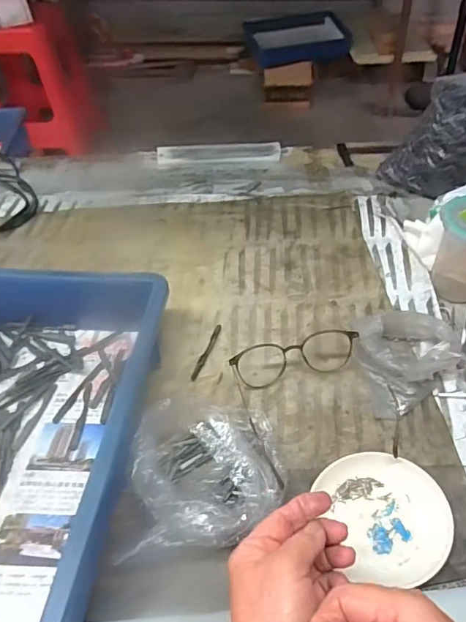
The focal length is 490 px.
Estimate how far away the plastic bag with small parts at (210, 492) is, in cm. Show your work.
Endpoints: (130, 481), (285, 481)
Physical size ≈ 13.7 cm
Apparent size = 285 − 130 = 155 px
Distance = focal length × physical size / apparent size = 490 × 13.7 / 155 = 43.3 cm
